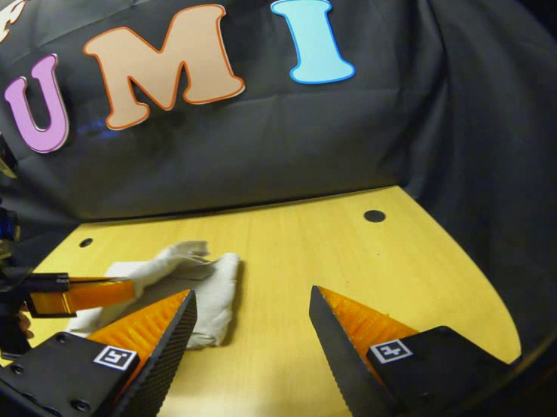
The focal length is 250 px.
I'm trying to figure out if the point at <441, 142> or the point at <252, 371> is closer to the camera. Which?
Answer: the point at <252, 371>
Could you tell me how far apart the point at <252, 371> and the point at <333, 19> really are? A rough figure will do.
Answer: 85 centimeters
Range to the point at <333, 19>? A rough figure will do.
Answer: 43 centimeters
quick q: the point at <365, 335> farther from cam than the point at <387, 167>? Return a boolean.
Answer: false
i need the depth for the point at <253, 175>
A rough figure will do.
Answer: 64 centimeters
